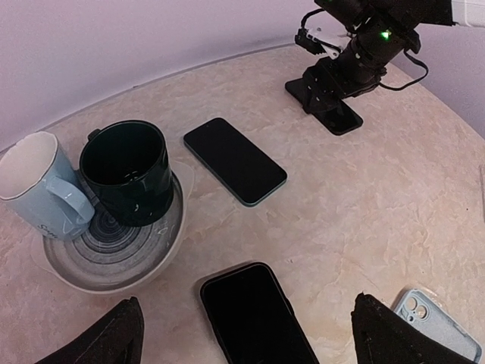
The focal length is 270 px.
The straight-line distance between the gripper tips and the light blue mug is 20.2 cm.
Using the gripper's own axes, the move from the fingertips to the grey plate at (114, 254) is 14.1 cm to the left, 9.9 cm down and 14.0 cm forward.
